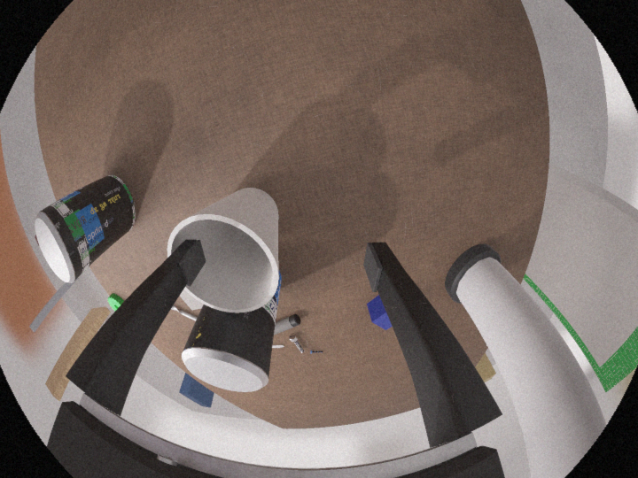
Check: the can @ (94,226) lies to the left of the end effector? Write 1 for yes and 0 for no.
1
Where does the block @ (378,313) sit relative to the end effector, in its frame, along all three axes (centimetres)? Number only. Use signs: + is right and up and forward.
9.3, -12.1, 5.2
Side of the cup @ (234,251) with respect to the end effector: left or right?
left
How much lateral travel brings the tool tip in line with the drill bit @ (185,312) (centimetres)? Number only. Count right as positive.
-16.7
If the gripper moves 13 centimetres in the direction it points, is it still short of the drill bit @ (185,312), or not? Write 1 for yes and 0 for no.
0
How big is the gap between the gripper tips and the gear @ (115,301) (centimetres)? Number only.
36.1
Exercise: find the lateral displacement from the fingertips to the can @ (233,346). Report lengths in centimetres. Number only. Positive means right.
-3.2
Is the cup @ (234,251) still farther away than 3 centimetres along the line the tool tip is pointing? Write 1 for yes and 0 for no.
1
